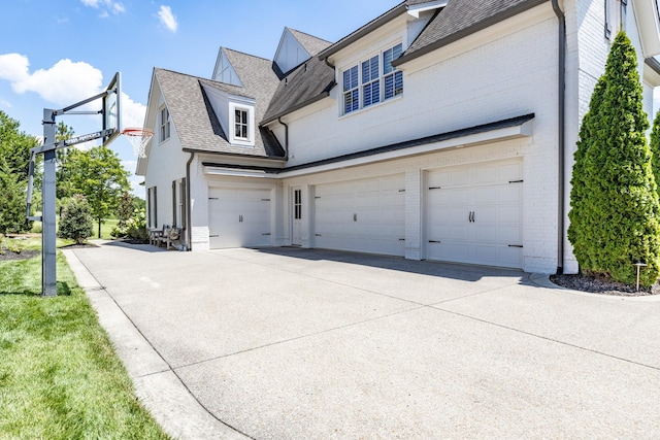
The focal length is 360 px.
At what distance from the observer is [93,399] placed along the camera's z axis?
2.58 metres

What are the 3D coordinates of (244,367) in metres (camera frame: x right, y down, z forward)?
(-0.76, 1.32, 3.26)

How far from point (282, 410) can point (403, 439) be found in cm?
86

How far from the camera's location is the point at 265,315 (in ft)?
15.9

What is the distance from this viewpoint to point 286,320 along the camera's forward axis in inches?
182

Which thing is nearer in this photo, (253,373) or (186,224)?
(253,373)

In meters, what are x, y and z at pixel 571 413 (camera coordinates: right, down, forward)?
(1.64, 1.32, 2.47)

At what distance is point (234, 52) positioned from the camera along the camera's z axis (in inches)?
747

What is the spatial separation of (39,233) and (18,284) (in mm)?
19500

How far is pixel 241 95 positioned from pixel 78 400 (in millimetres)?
13545

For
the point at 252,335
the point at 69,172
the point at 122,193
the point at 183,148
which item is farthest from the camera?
the point at 69,172

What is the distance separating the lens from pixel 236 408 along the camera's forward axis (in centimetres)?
259

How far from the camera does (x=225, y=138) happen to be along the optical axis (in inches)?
554

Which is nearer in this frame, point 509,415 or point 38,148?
point 509,415

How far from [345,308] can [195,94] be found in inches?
527

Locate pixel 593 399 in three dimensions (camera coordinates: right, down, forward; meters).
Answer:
(1.92, 1.31, 2.66)

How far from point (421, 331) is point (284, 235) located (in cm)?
1151

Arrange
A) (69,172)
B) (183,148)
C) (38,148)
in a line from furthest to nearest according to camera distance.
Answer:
(69,172) > (183,148) > (38,148)

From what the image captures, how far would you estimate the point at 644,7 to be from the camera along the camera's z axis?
33.2 feet

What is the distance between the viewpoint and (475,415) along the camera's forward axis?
2.46 meters

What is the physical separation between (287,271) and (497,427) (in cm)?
641

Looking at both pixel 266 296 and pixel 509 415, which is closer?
pixel 509 415

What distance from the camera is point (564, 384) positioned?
288cm
